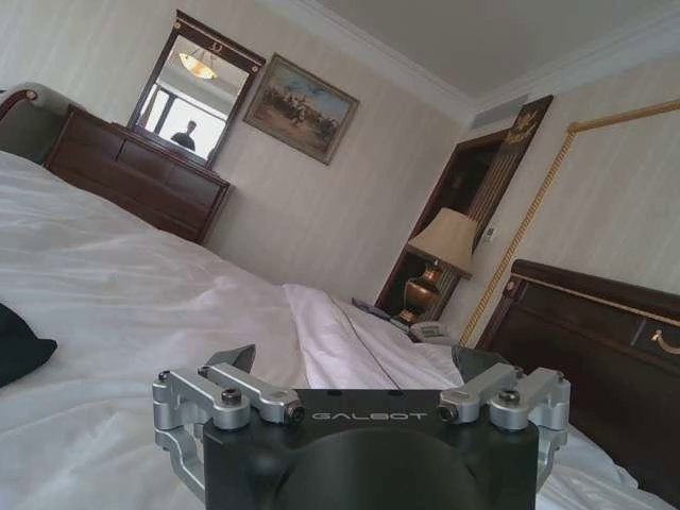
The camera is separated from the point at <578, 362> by 1.51 m.
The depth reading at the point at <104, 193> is 2.85 m.
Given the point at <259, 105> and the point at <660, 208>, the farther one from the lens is the point at <259, 105>.
